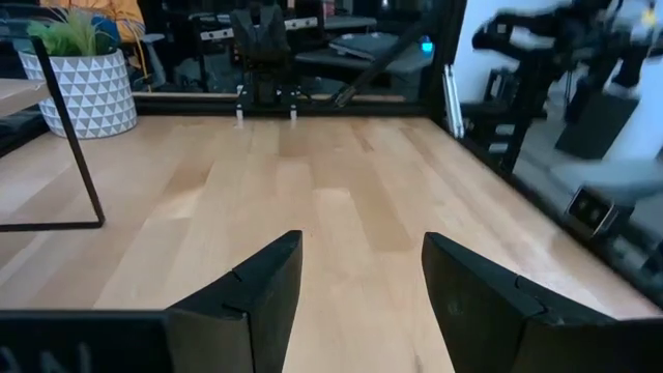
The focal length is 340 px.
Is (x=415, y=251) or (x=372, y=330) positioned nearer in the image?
(x=372, y=330)

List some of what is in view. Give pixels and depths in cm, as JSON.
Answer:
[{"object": "pot", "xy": [89, 88], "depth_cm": 50.6}]

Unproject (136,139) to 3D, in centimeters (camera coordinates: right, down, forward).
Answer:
(-33.0, -8.4, 55.5)

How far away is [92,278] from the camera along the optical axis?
0.286 metres

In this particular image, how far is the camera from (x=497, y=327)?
6.6 cm

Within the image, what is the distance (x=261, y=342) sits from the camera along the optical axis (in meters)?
0.065

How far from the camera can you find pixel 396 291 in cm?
29.3

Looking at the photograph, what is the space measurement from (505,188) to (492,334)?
1.512 feet

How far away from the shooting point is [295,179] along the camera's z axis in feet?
1.515

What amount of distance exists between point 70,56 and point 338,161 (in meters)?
0.435

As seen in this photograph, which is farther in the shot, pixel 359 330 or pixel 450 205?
pixel 450 205

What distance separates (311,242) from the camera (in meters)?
0.346

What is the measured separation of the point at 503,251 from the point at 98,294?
1.243 feet

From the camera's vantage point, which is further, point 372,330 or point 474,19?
point 474,19

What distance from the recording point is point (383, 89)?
87.5cm

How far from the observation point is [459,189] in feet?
1.523

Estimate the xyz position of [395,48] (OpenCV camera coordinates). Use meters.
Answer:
(0.122, -0.285, 0.673)

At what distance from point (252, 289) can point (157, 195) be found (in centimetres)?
39.5
